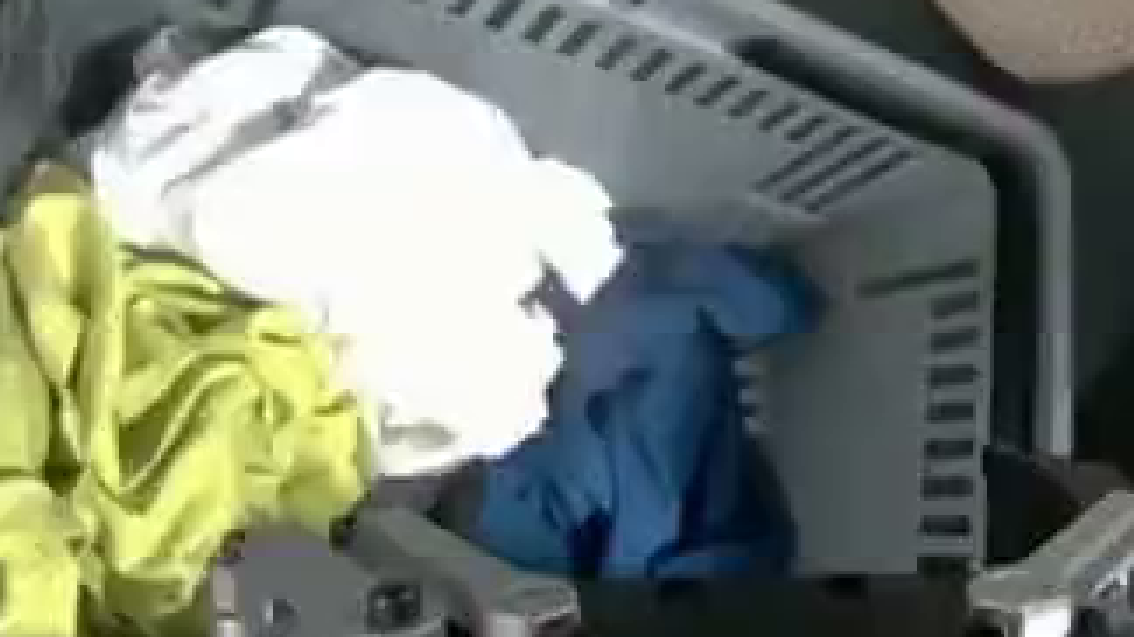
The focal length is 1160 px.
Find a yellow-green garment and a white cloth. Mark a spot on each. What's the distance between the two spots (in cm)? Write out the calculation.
Yellow-green garment: at (120, 418), depth: about 39.6 cm
White cloth: at (355, 190), depth: about 43.4 cm
Difference across the image: about 10.5 cm
Depth difference = 43.4 - 39.6 = 3.8 cm
Total distance = sqrt(difference across the image^2 + depth difference^2) = sqrt(10.5^2 + 3.8^2) = 11.2 cm
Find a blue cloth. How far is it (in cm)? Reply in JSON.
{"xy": [635, 495], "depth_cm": 52.2}
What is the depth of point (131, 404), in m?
0.40
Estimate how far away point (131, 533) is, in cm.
37.3
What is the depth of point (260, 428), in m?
0.43
